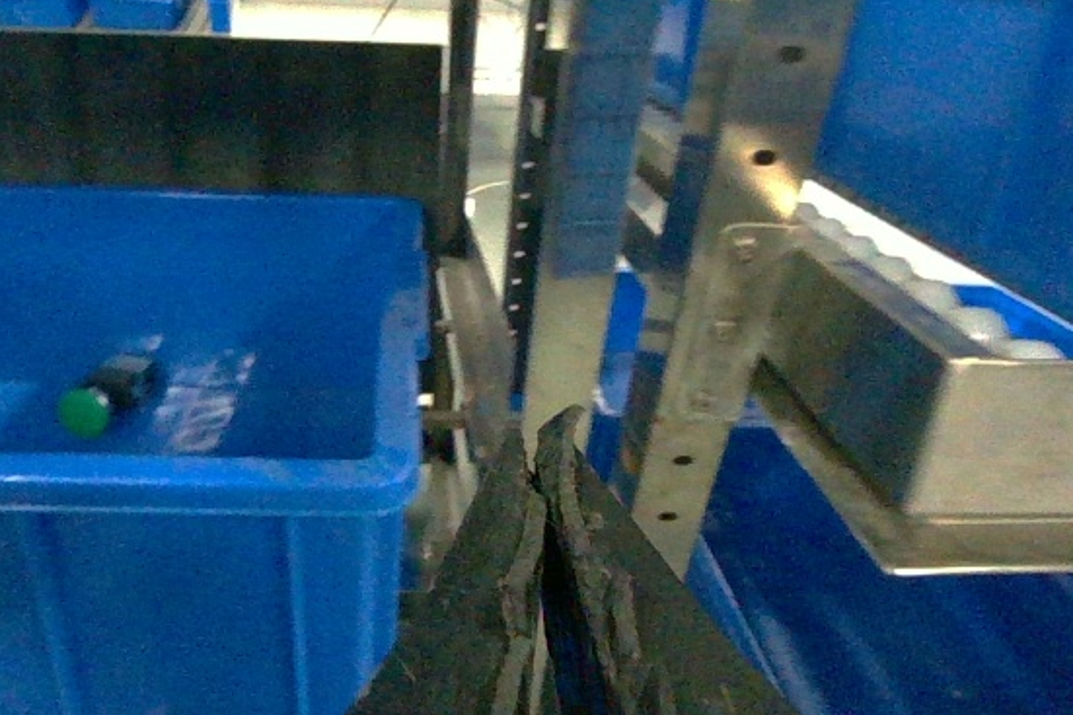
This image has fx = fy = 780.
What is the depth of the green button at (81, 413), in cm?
55.1
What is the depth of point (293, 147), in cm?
58.6
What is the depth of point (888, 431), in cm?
31.5
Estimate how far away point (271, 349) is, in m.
0.62
